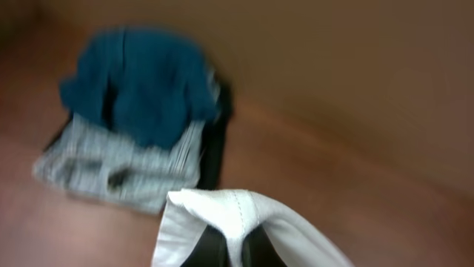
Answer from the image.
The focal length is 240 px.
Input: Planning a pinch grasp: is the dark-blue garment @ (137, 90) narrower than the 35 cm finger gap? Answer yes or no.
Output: yes
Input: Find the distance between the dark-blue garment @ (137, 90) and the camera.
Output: 13.9 in
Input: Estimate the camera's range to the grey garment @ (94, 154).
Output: 13.3 in
